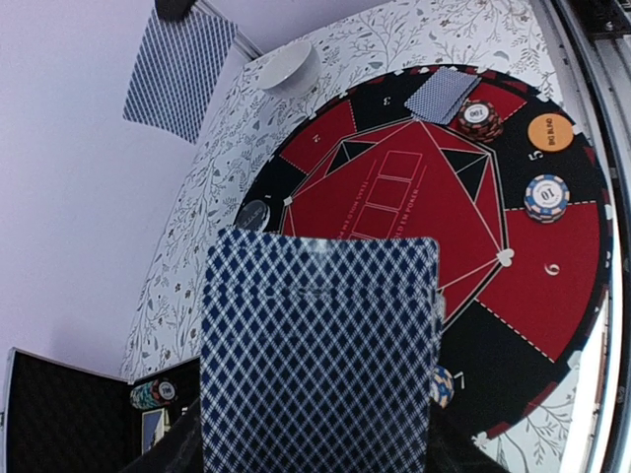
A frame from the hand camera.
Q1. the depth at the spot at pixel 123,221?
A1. Looks like 59.7 cm.

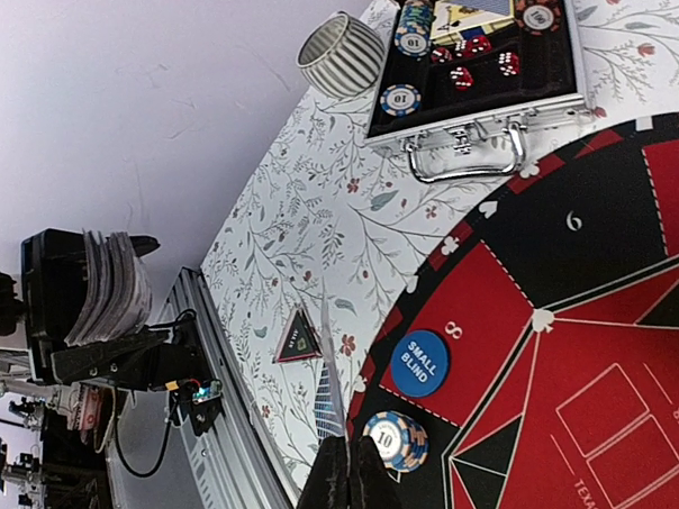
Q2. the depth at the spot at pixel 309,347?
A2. Looks like 34.8 cm.

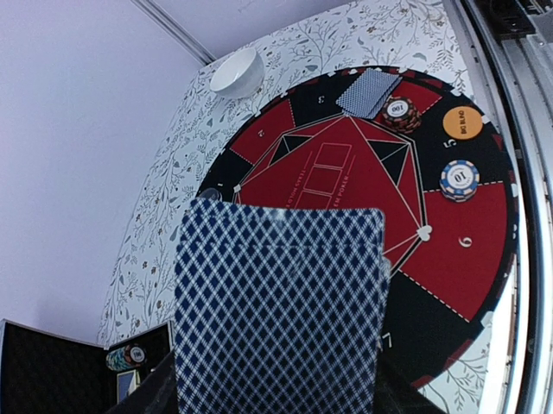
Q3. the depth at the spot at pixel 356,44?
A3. Looks like 45.5 cm.

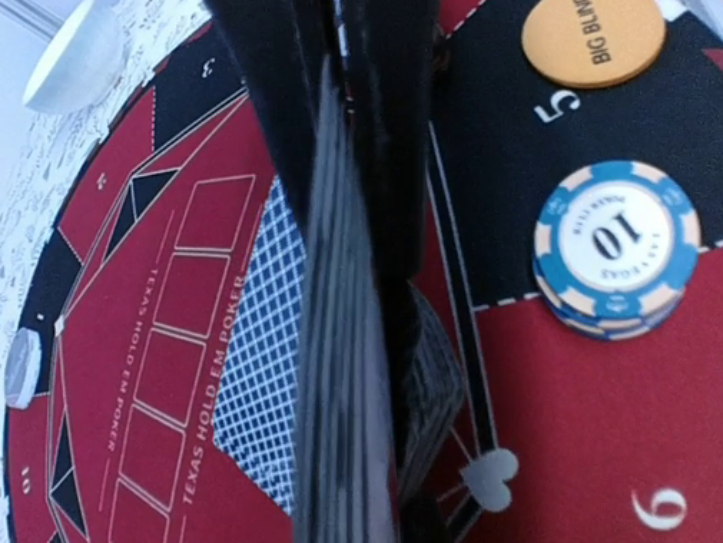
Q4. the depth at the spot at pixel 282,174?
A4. Looks like 6.2 cm.

